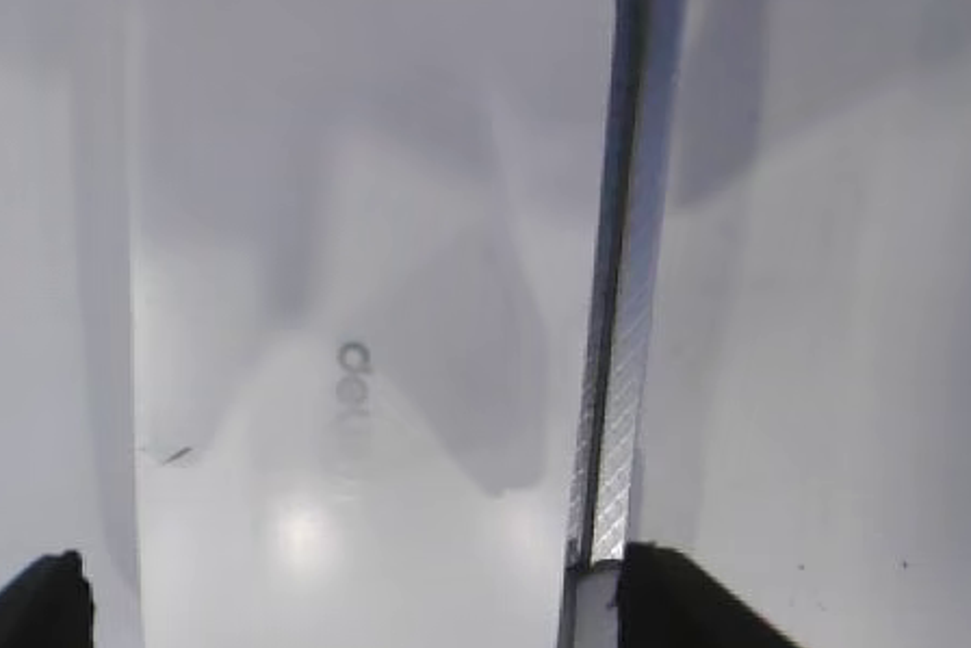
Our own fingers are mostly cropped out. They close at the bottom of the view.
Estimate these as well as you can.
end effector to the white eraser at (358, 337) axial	32 millimetres
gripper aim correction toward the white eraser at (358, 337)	right by 2 millimetres / up by 22 millimetres
